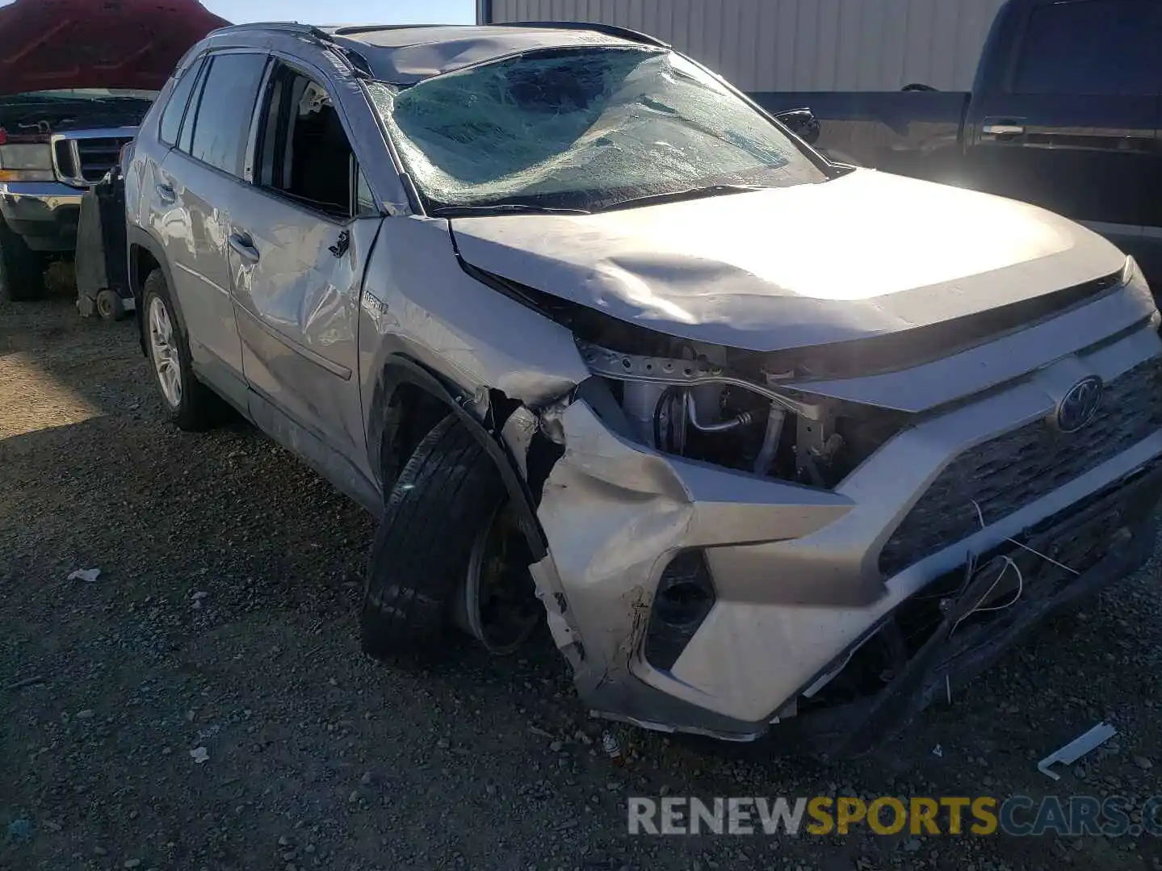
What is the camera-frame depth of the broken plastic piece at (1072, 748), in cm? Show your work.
Edge pixels: (1042, 773), (1114, 727)
Real span across the view ≈ 21.5 cm
Apparent span = √((1114 - 1042)² + (773 - 727)²) = 85 px
Focal length ≈ 1040 px
Depth = focal length · real span / apparent span = 1040 · 21.5 / 85 = 263.1 cm
